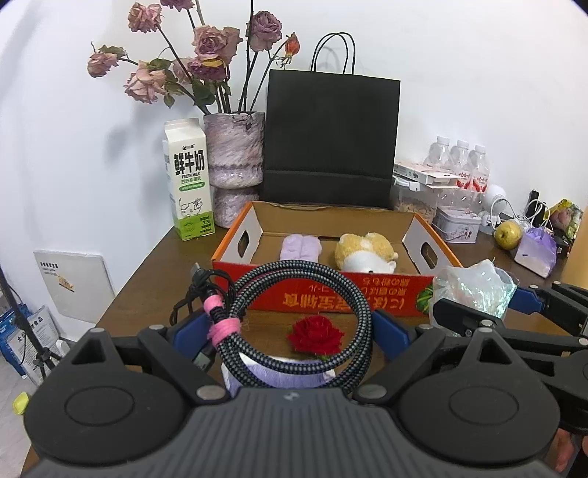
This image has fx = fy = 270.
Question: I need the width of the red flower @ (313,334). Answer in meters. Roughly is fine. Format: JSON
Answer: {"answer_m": 0.05}

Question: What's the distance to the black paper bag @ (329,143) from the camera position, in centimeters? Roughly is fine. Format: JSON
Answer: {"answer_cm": 48}

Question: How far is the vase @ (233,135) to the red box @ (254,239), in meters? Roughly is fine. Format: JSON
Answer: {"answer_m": 0.19}

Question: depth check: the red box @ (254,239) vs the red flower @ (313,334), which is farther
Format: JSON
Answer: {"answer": "red box"}

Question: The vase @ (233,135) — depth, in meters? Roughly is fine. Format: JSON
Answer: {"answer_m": 0.46}

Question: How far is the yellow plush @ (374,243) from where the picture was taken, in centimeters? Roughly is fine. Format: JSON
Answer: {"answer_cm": 41}

